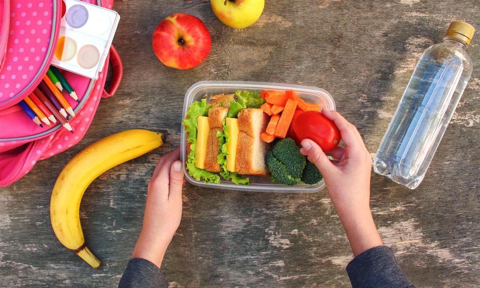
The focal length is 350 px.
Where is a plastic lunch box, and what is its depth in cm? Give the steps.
Position in the image: (256, 87)
Endpoints: (185, 98), (324, 183)
Span in pixels = sqrt((324 - 185)^2 + (183 - 98)^2) = 163 px
Real span ≈ 19.8 cm
Depth = focal length * real span / span in pixels = 350 * 19.8 / 163 = 42.5 cm
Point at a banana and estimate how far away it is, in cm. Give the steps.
Position in the image: (85, 176)
Endpoints: (55, 234), (133, 130)
Span in pixels = sqrt((133 - 55)^2 + (234 - 130)^2) = 130 px
Real span ≈ 16.0 cm
Depth = focal length * real span / span in pixels = 350 * 16.0 / 130 = 43.1 cm
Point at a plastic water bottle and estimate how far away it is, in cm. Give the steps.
Position in the image: (426, 107)
Endpoints: (392, 179), (466, 24)
Span in pixels = sqrt((466 - 392)^2 + (179 - 24)^2) = 172 px
Real span ≈ 21.7 cm
Depth = focal length * real span / span in pixels = 350 * 21.7 / 172 = 44.2 cm
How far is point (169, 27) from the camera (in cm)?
40.9
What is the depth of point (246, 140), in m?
0.389
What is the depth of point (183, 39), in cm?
41.3
